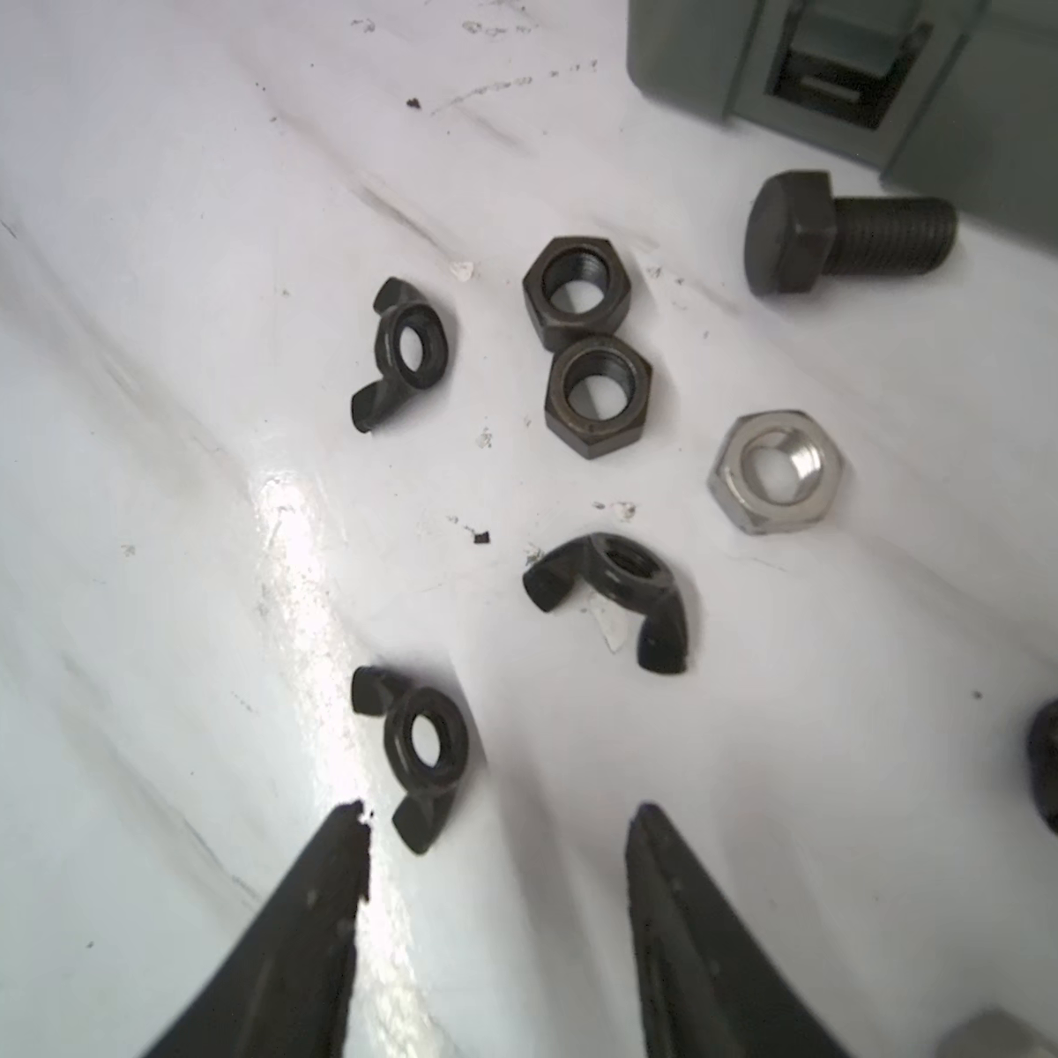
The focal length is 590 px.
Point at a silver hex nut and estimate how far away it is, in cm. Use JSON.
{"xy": [779, 473], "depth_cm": 13.8}
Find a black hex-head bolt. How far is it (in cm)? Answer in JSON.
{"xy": [848, 239], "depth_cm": 13.0}
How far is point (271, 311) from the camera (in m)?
0.17
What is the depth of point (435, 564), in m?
0.15
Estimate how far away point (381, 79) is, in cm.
17.9
